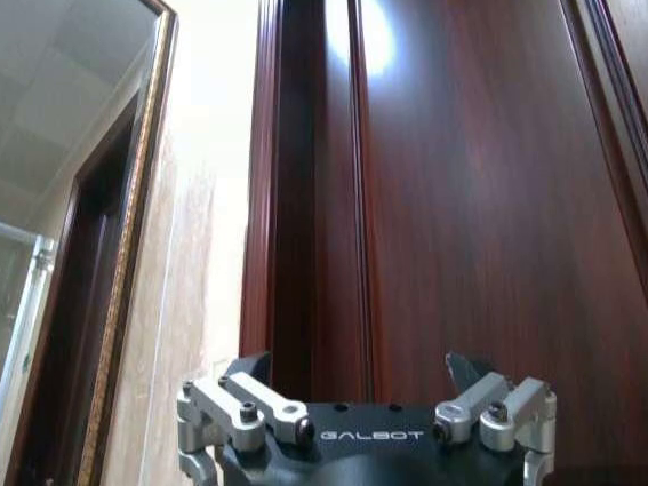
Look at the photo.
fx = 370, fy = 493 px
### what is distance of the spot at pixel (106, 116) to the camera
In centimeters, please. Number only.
165.7

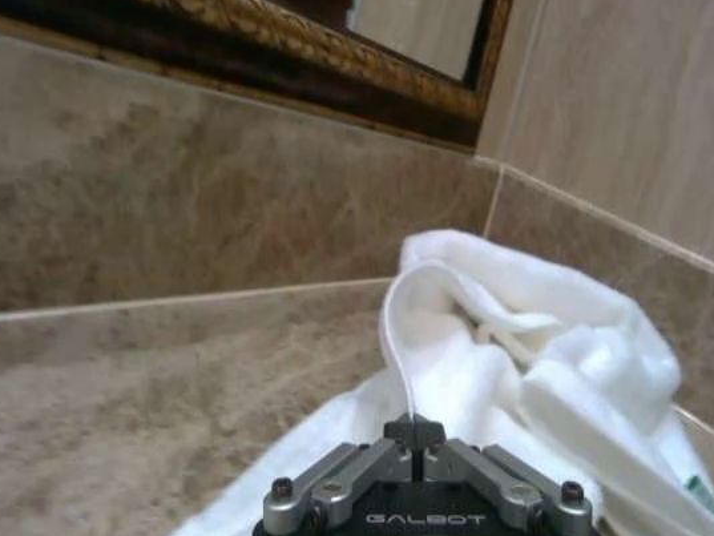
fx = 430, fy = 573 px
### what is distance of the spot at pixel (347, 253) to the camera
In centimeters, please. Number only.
42.4

